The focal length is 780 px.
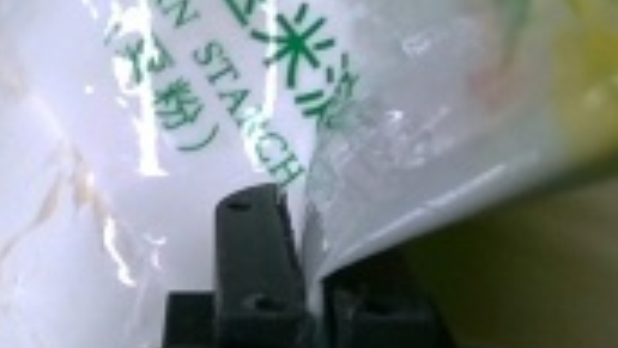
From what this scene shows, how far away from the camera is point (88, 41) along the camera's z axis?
10.9 cm

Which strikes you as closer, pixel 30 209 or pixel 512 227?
pixel 30 209

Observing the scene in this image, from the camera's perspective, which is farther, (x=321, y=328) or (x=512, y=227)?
(x=512, y=227)

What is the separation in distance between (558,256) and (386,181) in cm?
6.7

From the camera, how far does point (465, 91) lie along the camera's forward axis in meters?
0.095

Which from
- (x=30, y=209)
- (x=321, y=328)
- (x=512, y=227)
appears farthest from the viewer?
(x=512, y=227)

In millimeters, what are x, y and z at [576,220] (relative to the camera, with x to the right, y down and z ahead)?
(48, 9, 149)

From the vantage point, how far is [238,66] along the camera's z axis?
0.328 ft

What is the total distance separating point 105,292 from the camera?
0.096 m

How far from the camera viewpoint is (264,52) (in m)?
0.099

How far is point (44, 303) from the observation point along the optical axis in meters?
0.097

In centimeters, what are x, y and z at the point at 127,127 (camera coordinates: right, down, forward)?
(-2.5, -0.6, 10.3)

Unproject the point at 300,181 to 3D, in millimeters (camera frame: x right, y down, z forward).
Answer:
(-1, 1, 97)

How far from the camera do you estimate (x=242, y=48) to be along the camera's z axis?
100mm

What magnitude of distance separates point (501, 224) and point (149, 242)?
77 millimetres

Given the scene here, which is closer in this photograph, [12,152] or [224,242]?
[224,242]

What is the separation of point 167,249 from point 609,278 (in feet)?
0.279

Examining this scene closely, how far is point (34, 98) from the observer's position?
0.110 meters

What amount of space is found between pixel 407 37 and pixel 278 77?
0.016 meters

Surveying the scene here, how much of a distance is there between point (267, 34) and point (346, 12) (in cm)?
1.0

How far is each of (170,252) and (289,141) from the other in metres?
0.020

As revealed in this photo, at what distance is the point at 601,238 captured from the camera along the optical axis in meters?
0.147

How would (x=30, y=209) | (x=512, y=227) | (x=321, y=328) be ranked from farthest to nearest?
1. (x=512, y=227)
2. (x=30, y=209)
3. (x=321, y=328)
